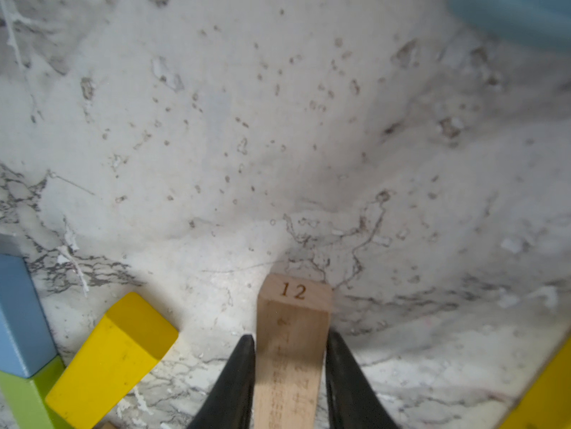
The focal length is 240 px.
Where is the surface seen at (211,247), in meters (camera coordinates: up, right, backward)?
(-0.012, -0.029, -0.095)

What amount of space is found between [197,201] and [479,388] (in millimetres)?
124

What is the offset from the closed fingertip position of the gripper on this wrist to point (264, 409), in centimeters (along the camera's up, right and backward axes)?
(-2.5, -0.9, -0.4)

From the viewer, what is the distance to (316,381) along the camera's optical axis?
9.1cm

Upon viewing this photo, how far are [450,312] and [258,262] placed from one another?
69 mm

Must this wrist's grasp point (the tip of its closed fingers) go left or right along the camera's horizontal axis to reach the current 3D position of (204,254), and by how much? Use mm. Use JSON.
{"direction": "left", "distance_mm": 32}

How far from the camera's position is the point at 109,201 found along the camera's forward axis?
97 millimetres

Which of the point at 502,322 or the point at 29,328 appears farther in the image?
the point at 29,328

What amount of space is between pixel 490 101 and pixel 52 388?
9.31 inches

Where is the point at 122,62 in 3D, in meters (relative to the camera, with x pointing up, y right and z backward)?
(0.046, -0.053, -0.078)

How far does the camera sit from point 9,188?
0.348 feet

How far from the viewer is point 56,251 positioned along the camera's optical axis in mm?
113

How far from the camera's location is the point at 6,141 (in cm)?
9.8

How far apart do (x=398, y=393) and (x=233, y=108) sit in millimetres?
120

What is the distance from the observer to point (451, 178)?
0.070 m

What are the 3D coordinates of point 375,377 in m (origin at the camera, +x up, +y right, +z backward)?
(-0.062, 0.037, -0.099)

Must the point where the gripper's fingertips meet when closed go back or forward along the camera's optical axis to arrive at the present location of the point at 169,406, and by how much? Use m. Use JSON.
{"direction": "forward", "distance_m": 0.040}

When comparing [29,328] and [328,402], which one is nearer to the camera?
[328,402]

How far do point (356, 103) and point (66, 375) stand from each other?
6.80 inches

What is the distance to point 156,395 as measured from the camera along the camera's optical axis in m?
0.134

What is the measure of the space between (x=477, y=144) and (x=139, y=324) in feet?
0.450

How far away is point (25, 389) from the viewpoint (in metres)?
0.132

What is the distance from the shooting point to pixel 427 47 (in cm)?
6.1

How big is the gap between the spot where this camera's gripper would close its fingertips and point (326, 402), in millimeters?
36

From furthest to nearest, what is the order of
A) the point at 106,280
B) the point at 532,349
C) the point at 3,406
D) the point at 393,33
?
the point at 3,406 > the point at 106,280 > the point at 532,349 > the point at 393,33

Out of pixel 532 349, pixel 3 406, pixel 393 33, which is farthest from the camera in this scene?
pixel 3 406

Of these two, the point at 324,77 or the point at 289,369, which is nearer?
the point at 324,77
